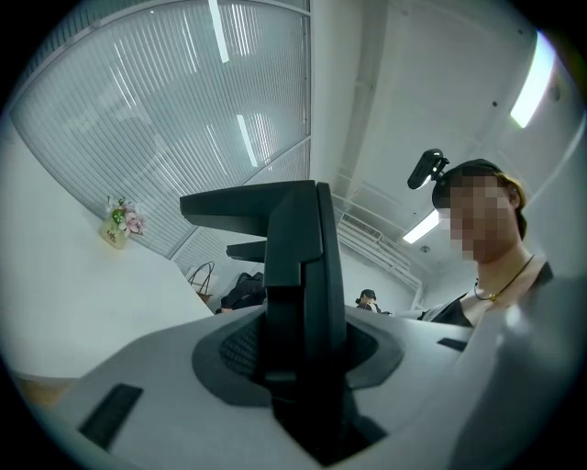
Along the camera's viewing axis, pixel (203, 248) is 85.1 cm out.
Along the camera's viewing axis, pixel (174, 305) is 39.7 cm out.
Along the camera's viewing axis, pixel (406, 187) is 175.3 cm out.
